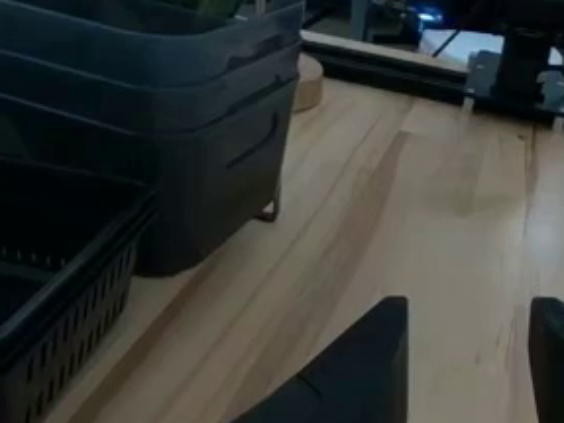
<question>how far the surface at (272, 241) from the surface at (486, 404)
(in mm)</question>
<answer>197</answer>
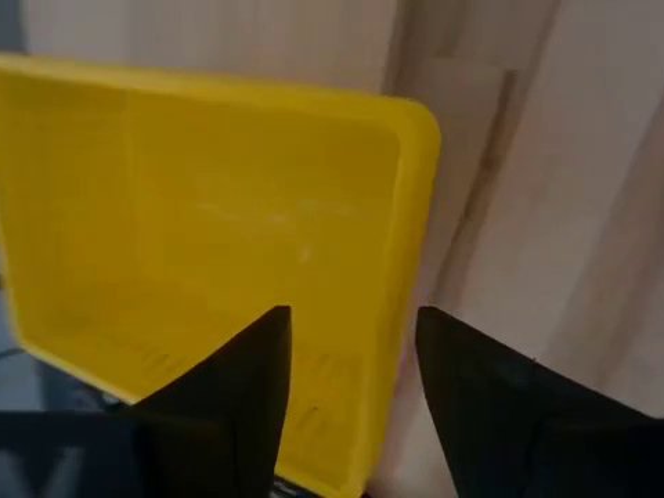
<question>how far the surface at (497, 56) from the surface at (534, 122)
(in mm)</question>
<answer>29</answer>
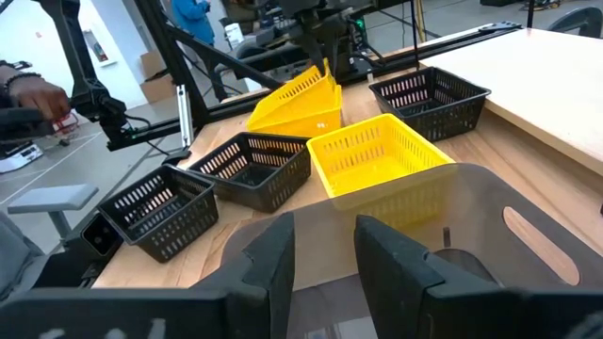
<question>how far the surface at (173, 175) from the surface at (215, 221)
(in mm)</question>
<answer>108</answer>
